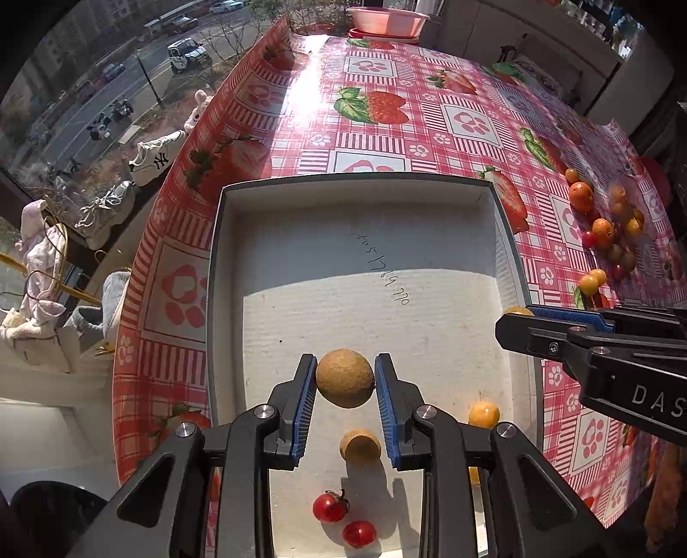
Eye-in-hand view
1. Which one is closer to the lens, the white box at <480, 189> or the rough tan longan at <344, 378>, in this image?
rough tan longan
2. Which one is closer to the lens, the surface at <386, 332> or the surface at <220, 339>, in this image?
surface at <220, 339>
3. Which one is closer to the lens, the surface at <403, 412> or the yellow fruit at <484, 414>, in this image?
surface at <403, 412>
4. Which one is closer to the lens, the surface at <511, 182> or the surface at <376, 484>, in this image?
surface at <376, 484>
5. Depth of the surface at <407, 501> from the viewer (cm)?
14.2
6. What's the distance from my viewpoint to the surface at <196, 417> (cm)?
15.0
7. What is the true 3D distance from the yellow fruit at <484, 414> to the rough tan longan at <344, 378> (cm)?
11.2
